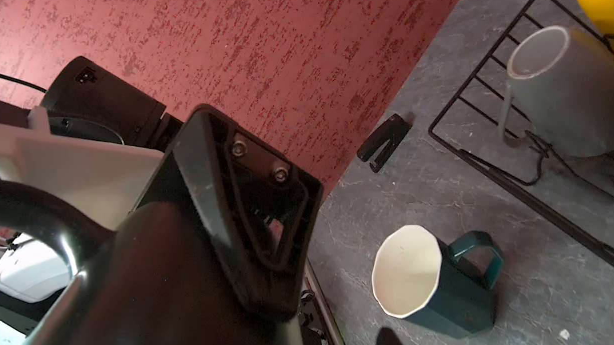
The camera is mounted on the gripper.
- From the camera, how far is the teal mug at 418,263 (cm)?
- 36.1 centimetres
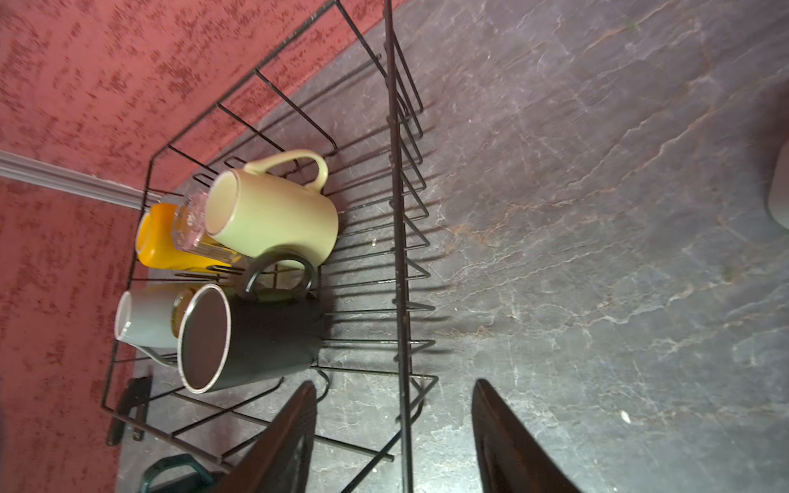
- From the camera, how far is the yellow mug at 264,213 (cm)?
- 23.7 centimetres
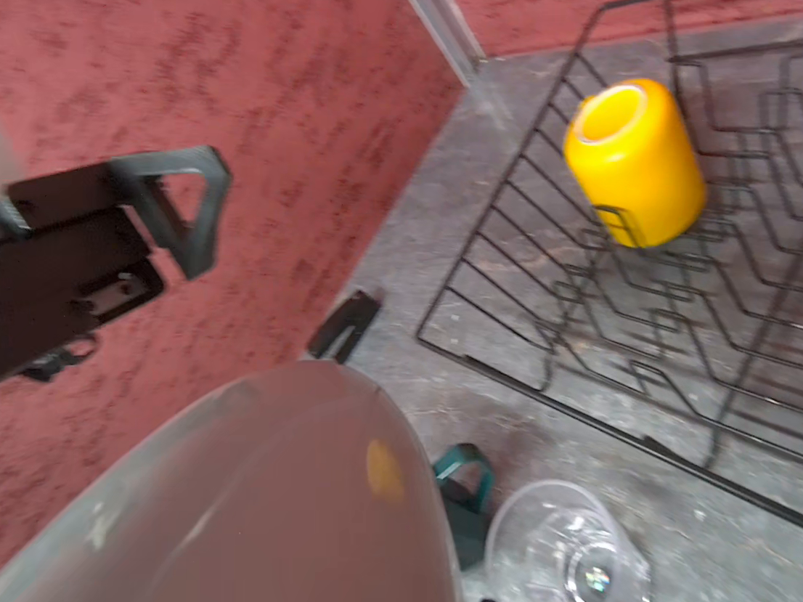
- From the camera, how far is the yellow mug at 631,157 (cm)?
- 34.3 centimetres
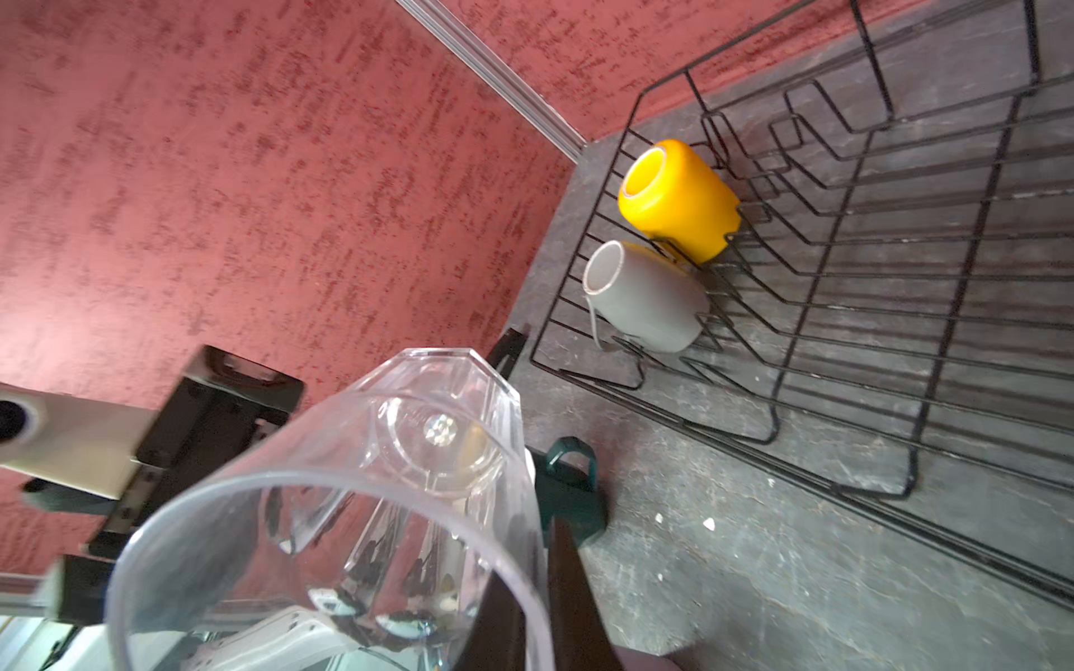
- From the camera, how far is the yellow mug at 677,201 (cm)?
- 34.2 centimetres
